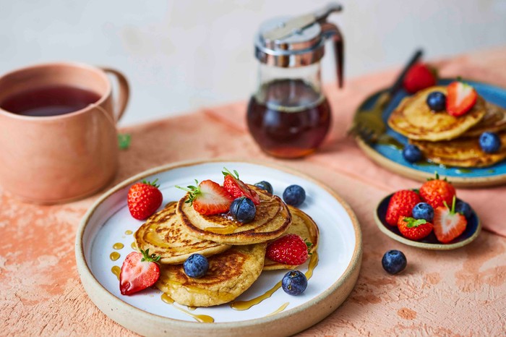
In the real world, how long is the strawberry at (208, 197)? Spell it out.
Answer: Forty-six millimetres.
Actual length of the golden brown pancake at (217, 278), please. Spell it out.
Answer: Eighty-three millimetres.
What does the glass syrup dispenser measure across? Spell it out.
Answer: Eighty-three millimetres.
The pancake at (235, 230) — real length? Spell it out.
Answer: Eighty-seven millimetres.
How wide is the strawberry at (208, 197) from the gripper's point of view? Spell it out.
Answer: Twenty-nine millimetres.
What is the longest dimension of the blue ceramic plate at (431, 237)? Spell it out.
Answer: Eighty-seven millimetres.
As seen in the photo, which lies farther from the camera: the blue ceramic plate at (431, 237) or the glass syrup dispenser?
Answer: The glass syrup dispenser.
